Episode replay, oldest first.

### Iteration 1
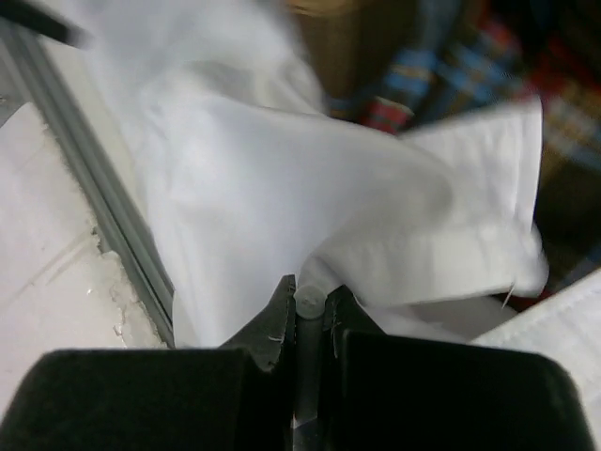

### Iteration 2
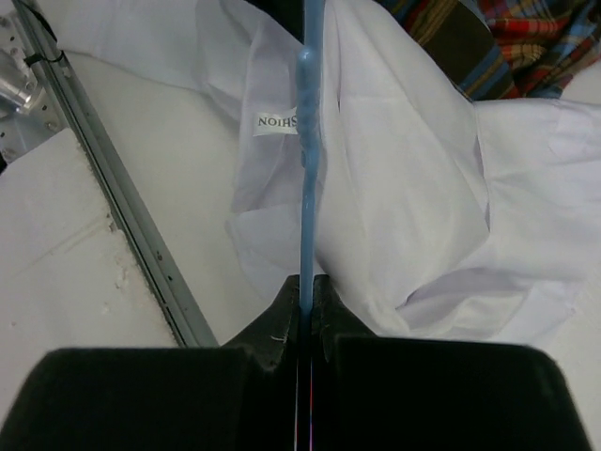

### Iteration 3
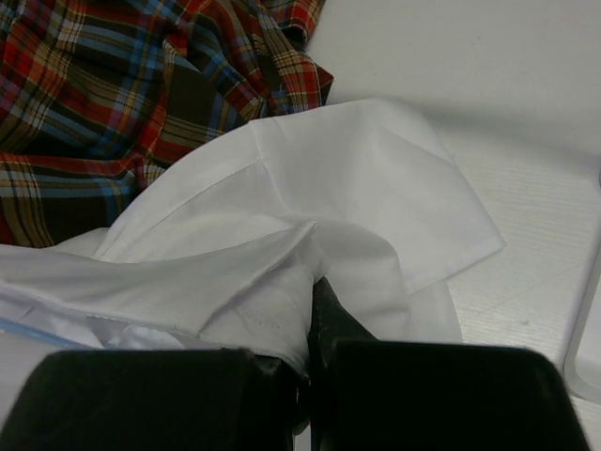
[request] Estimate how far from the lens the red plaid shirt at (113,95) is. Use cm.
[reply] 33.7 centimeters.
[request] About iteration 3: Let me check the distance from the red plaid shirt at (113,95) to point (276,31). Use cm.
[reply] 17.4 centimeters.
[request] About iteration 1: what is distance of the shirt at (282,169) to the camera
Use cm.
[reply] 17.0 centimeters.
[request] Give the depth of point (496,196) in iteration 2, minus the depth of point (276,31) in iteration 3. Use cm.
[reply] -10.1 centimeters.
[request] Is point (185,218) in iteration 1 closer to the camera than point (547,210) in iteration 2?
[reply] Yes.
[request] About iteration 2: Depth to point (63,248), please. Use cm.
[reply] 39.8 centimeters.
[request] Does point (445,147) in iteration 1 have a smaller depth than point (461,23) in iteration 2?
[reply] Yes.
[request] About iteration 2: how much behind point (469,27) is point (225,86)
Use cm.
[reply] 14.2 centimeters.
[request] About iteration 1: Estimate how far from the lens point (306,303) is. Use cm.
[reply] 11.1 centimeters.
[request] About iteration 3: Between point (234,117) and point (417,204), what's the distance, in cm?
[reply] 18.0 centimeters.
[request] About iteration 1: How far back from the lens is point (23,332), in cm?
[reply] 30.4 centimeters.
